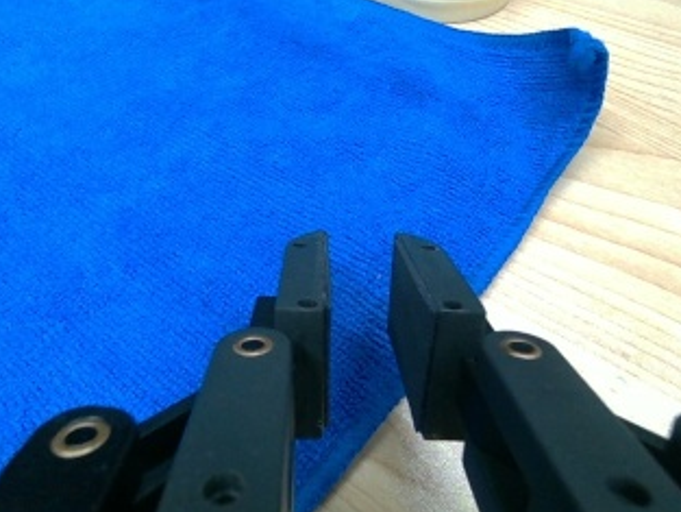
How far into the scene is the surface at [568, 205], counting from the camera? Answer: around 0.152 metres
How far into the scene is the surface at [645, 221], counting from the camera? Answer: around 0.148 metres
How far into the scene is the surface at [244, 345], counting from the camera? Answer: around 0.072 metres
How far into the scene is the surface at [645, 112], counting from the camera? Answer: around 0.175 metres
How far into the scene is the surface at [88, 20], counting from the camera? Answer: around 0.208 metres
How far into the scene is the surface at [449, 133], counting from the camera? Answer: around 0.167 metres
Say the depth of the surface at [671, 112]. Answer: around 0.175 metres
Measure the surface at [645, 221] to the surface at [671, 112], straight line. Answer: around 0.056 metres
